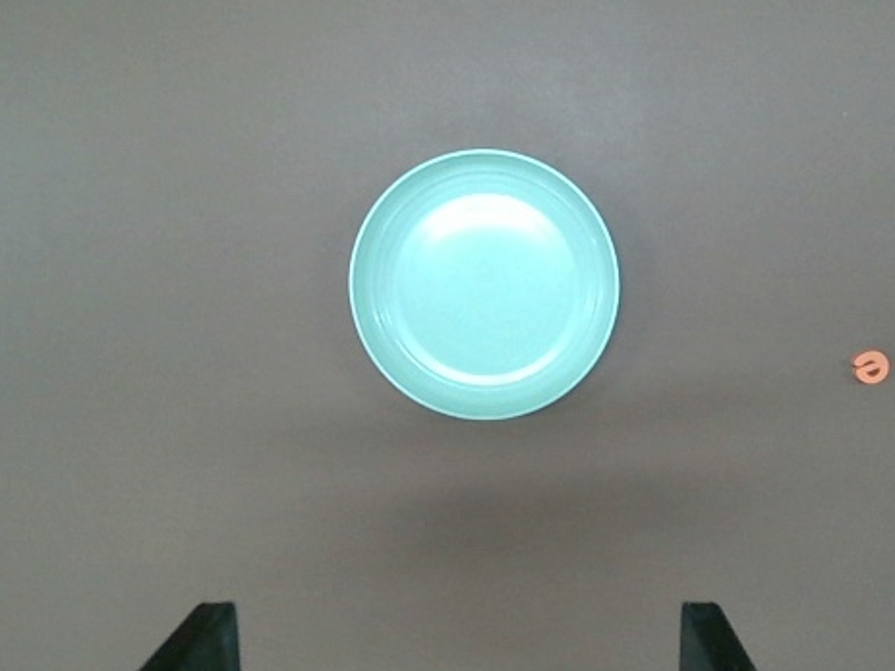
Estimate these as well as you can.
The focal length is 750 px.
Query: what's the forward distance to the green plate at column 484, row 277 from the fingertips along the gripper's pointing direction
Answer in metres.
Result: 0.409 m
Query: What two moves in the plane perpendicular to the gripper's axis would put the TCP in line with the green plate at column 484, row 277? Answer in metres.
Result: 0.009 m to the left and 0.070 m up
